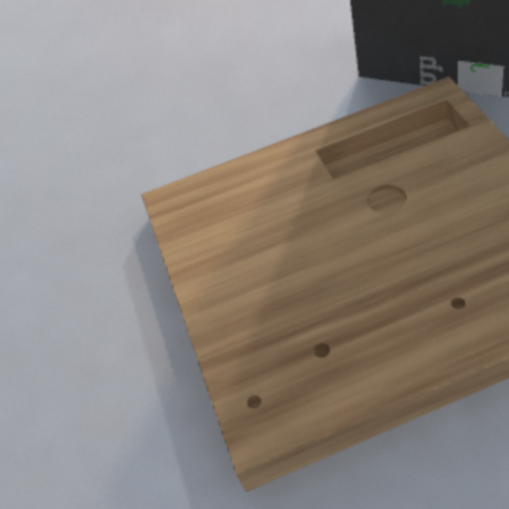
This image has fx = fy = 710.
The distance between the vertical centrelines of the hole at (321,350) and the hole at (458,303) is 6.2 centimetres.
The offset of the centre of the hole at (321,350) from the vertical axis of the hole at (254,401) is 3.6 centimetres.
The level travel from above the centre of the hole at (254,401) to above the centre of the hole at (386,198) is 12.4 centimetres.
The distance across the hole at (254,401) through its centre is 0.6 centimetres.
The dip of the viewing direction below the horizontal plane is 48 deg.
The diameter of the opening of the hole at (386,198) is 2.0 centimetres.
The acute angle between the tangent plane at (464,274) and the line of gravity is 90 deg.
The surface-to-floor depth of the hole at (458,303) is 0.5 centimetres.
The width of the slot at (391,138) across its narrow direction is 2.6 centimetres.
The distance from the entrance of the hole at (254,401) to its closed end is 0.5 centimetres.
